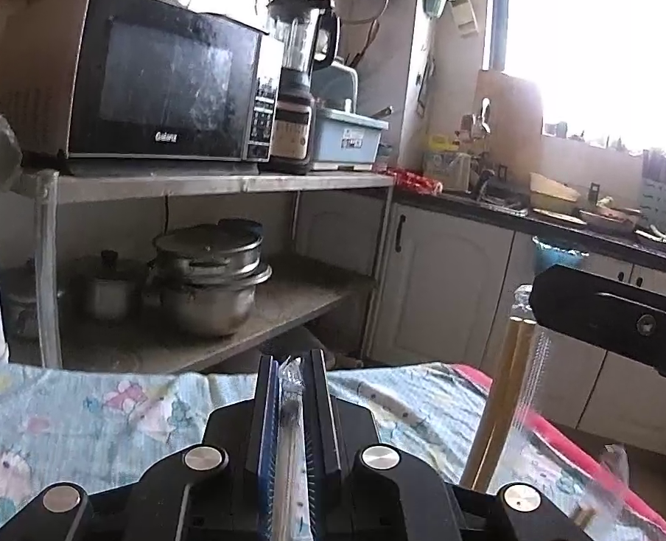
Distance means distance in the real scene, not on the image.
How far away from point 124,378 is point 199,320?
0.410m

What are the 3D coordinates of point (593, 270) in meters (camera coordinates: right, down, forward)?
(0.810, 0.001, 1.243)

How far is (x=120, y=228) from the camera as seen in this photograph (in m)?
1.015

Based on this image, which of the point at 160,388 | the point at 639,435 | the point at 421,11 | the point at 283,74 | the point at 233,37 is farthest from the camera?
the point at 421,11

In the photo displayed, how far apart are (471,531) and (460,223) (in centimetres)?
142.8

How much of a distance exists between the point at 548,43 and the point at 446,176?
0.896 meters

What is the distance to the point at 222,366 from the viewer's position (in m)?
1.021

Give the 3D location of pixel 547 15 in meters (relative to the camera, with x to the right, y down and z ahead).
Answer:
(1.029, -1.165, 1.702)

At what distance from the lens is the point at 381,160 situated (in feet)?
5.181

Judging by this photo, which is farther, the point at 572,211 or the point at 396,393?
the point at 572,211

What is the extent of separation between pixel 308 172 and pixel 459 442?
0.777 m

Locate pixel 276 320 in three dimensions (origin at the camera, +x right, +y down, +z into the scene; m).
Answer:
(-0.136, 0.123, 1.098)

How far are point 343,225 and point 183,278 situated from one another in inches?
33.23

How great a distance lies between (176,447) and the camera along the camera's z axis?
39.4 centimetres

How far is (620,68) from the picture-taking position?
157.5 cm

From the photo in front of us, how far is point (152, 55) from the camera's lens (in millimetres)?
599

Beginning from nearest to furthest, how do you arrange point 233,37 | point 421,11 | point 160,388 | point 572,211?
1. point 160,388
2. point 233,37
3. point 572,211
4. point 421,11

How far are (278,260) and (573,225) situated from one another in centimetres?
101.7

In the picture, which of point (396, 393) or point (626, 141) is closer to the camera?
point (396, 393)

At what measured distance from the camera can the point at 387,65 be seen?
1.693 metres

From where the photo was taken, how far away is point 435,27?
1807 mm

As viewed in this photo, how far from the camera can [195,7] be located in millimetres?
670

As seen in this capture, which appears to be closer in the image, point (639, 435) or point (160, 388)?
point (160, 388)
